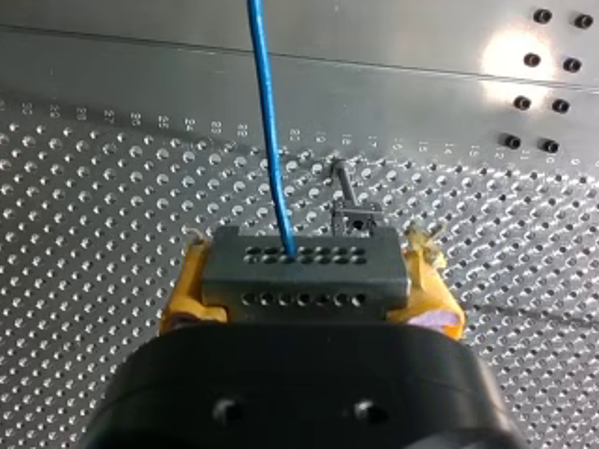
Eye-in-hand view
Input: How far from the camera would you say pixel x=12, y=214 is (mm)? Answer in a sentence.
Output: Relative to the camera, pixel x=12, y=214 sits at a depth of 484 millimeters.
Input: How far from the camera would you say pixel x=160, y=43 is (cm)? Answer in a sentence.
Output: Relative to the camera, pixel x=160, y=43 sits at a depth of 42 centimeters.
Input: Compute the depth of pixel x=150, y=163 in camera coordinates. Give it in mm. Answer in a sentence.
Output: Measured from the camera, pixel x=150, y=163 is 470 millimeters away.
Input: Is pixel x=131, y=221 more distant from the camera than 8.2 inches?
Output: Yes.
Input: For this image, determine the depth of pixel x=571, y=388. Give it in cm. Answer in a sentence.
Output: Seen from the camera, pixel x=571, y=388 lies at a depth of 54 centimeters.
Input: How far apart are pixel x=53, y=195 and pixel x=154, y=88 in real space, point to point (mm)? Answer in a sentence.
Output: The segment joining pixel x=53, y=195 and pixel x=154, y=88 has a length of 130 millimeters.
